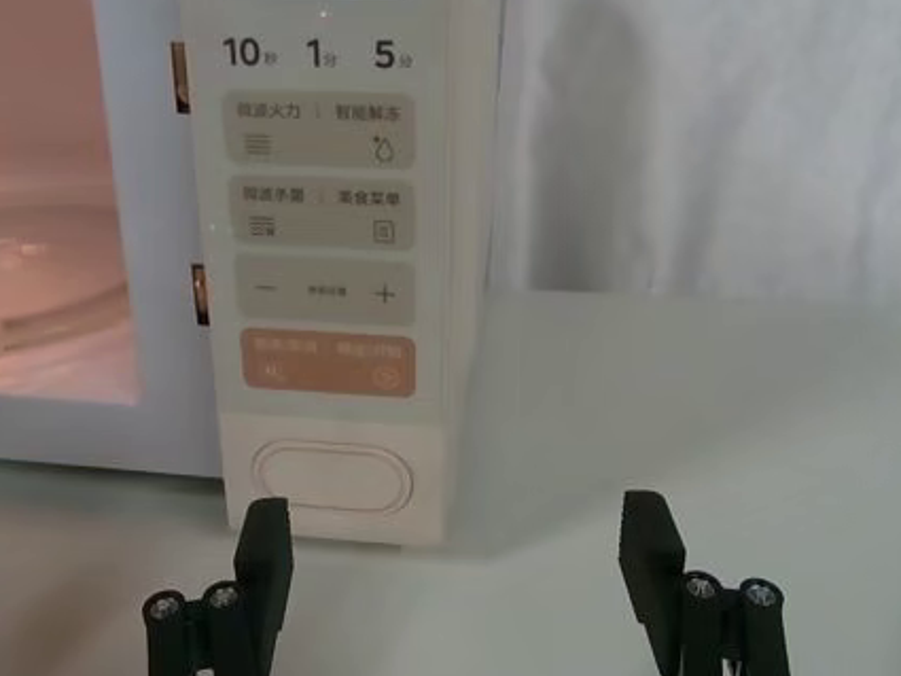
Where along the depth axis is the wide oval cream button, counting from the camera in centimeters? No need to be exact. Answer: ~30 centimetres
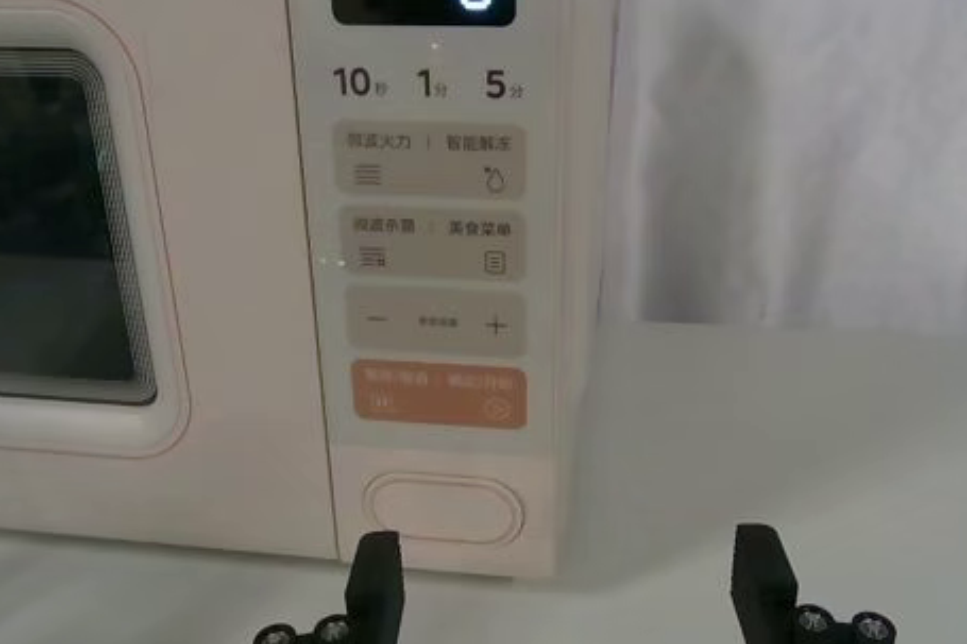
Where along the depth axis is the button, counting from the camera in centimeters? No need to be exact. Answer: ~30 centimetres
